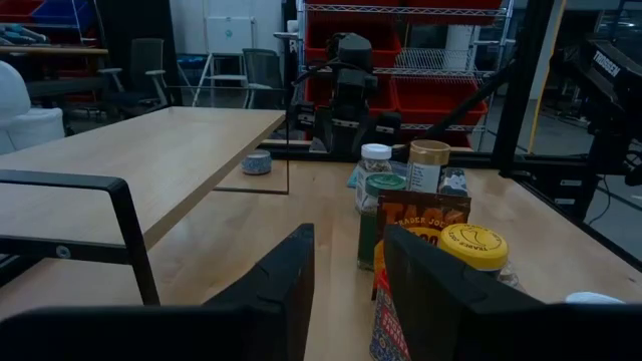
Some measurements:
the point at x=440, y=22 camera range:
1.95 m
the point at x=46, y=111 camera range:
2.17 m
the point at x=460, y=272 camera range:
0.07 m
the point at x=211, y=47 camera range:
4.37 m
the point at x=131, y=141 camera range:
0.34 m
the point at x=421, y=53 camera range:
2.19 m
